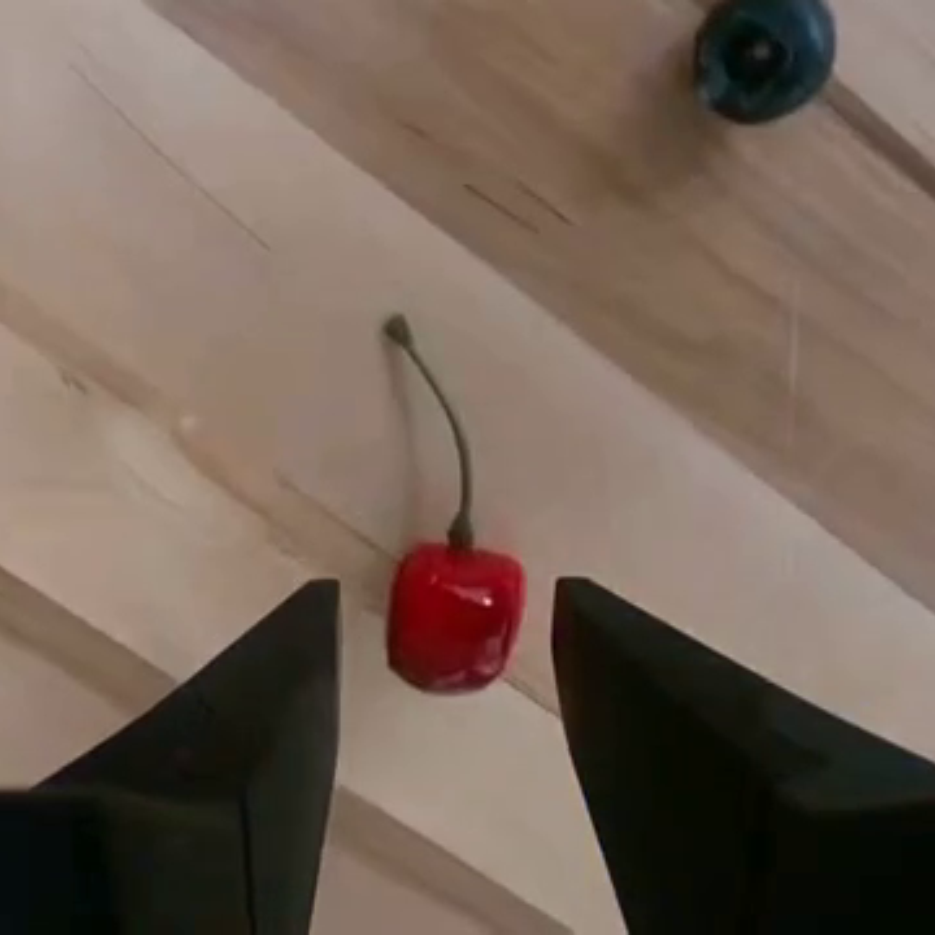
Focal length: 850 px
From where the picture was taken, the small red cherry near (455, 593) is about 12.1 cm away.
